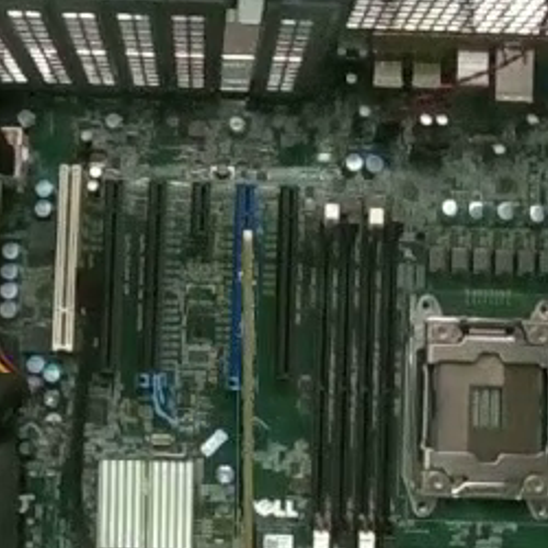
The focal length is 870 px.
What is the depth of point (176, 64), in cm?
37.1
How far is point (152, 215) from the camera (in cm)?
40.5
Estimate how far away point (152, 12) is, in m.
0.32
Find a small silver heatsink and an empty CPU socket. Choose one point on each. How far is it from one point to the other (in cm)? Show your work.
Small silver heatsink: pixel (143, 505), depth ≈ 39.7 cm
Empty CPU socket: pixel (487, 408), depth ≈ 40.3 cm
Offset across the image ≈ 16.6 cm
Depth offset = 40.3 - 39.7 = 0.6 cm
Distance = sqrt(offset across the image^2 + depth offset^2) = sqrt(16.6^2 + 0.6^2) = 16.6 cm
